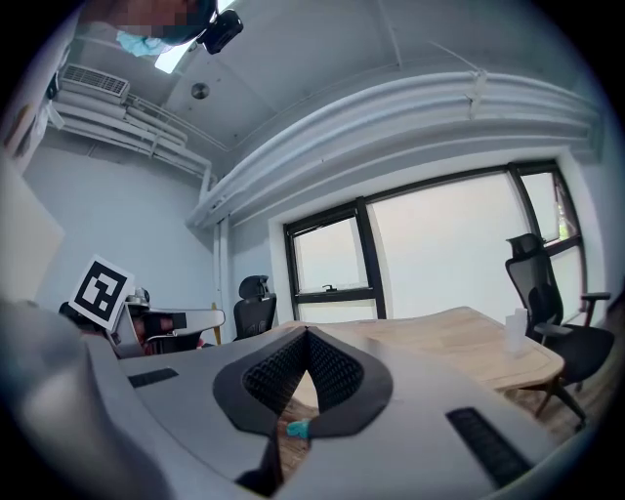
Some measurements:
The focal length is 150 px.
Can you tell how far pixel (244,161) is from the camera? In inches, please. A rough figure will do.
Around 39 in.
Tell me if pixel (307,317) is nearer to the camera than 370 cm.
Yes.
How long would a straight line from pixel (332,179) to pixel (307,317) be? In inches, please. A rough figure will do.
I get 55 in.
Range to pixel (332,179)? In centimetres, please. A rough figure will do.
I'd estimate 119 cm.
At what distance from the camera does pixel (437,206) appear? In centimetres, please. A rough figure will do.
The camera is 103 cm from pixel (437,206).
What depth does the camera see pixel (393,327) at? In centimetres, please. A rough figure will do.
Looks like 69 cm.
